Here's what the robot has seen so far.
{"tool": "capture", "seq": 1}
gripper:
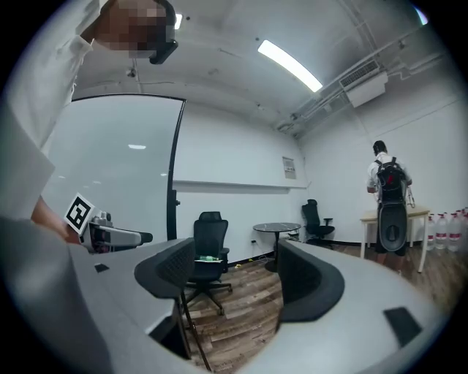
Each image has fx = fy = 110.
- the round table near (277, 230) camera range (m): 1.5
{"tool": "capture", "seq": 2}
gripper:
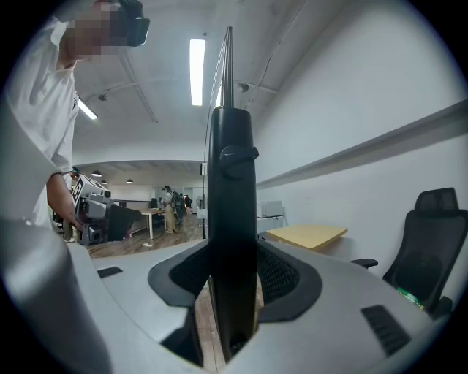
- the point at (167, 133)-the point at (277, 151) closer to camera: point at (277, 151)
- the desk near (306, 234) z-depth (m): 0.9
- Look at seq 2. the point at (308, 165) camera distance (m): 1.3
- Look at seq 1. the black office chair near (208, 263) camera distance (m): 1.1
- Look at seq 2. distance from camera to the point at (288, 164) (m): 1.7
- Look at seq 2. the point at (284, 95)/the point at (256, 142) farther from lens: point at (256, 142)
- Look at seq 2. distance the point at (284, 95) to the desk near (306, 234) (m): 2.3
